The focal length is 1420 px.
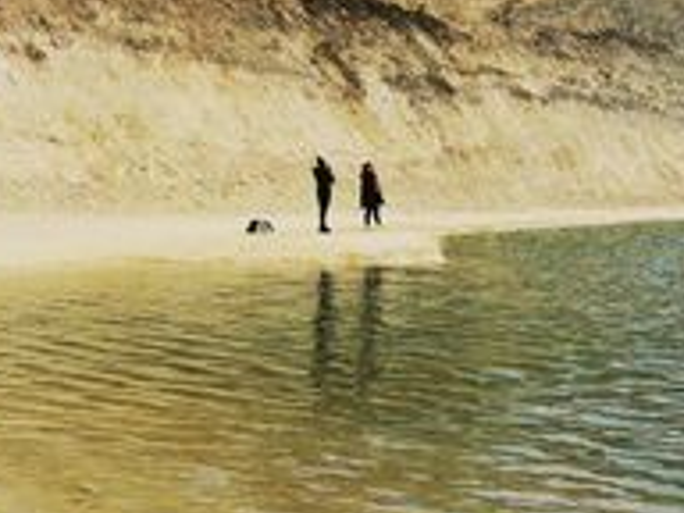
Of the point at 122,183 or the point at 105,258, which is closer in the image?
the point at 105,258

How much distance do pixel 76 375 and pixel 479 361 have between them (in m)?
4.20

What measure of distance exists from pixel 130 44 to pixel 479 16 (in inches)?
646

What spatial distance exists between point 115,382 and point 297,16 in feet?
116

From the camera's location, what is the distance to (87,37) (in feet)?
133

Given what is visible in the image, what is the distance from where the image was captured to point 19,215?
110ft

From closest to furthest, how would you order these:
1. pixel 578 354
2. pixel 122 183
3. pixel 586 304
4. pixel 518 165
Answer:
pixel 578 354
pixel 586 304
pixel 122 183
pixel 518 165

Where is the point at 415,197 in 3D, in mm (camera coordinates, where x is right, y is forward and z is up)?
(2168, 44482, 1807)

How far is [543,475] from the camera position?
9.73 m

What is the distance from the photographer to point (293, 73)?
4505 centimetres

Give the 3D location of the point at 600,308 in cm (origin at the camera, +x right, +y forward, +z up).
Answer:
(347, 2011, -71)

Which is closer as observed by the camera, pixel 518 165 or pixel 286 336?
pixel 286 336

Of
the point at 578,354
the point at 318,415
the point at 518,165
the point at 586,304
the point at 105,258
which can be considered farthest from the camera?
the point at 518,165

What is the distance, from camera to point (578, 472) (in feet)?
32.4

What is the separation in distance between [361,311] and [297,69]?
27218 millimetres

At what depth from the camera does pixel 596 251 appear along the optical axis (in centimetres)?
3145

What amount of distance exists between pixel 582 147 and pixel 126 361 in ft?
127

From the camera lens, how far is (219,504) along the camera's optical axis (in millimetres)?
8587

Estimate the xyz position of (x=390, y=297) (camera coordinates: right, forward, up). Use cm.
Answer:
(66, 2070, -59)

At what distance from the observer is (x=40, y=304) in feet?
60.4

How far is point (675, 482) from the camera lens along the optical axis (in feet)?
31.9

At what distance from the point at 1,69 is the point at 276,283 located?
18001mm

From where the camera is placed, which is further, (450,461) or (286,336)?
(286,336)
